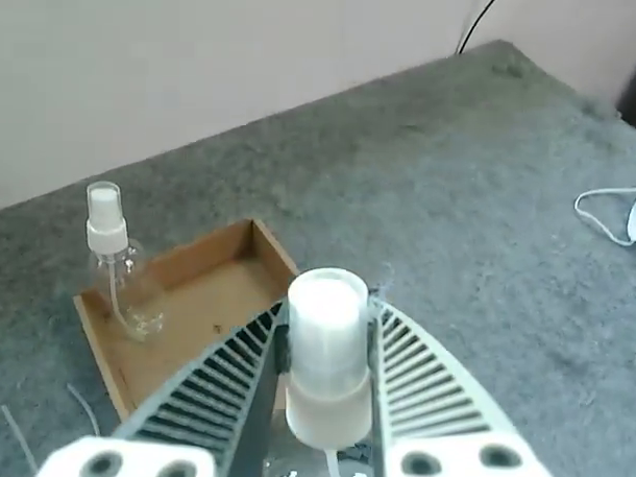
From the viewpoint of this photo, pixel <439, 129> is 22.7in away.
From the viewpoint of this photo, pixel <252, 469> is 3.8in away.
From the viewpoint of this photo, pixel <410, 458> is 3.0in away.
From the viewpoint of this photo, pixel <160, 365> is 14.2in away.
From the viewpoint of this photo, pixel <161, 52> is 16.7in away.
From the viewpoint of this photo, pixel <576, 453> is 13.5in away.
